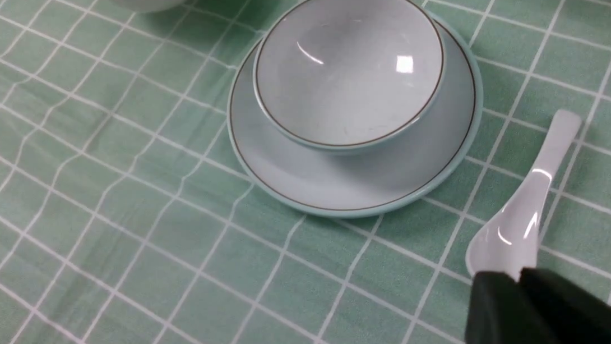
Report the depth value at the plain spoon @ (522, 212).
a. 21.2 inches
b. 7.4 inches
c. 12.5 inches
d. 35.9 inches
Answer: c
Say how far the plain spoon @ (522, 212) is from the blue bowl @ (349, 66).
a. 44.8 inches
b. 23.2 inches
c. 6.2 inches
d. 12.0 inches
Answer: c
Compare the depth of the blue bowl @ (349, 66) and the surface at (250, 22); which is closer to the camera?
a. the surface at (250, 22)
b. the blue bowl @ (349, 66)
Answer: b
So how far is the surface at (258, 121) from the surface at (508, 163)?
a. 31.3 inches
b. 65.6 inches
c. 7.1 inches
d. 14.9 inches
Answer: c
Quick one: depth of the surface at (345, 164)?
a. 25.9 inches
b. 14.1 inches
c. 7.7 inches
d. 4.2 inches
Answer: b
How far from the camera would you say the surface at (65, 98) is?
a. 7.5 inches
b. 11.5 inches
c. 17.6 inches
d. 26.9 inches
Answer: c
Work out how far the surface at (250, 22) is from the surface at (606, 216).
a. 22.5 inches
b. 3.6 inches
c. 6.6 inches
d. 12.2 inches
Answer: d
